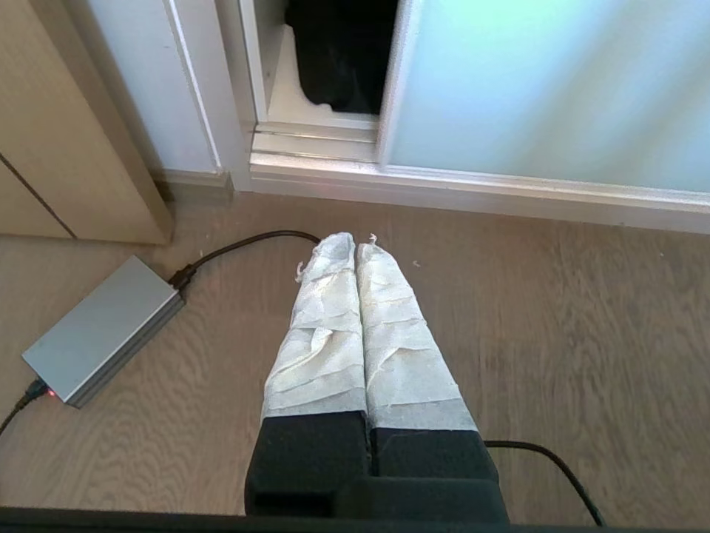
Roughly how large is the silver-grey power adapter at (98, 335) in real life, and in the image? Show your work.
True size ≈ 21.6 cm
Opposite edges: (48, 384), (160, 278)
Size in pixels = sqrt((160 - 48)^2 + (384 - 278)^2) = 154 px
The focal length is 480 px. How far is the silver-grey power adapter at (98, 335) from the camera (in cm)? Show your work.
Depth = focal length * true size / size in pixels = 480 * 21.6 / 154 = 67.3 cm
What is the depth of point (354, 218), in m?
0.846
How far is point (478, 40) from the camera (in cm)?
55.6
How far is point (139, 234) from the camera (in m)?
0.771
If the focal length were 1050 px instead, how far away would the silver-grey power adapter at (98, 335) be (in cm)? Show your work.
Depth = focal length * true size / size in pixels = 1050 * 21.6 / 154 = 147.3 cm
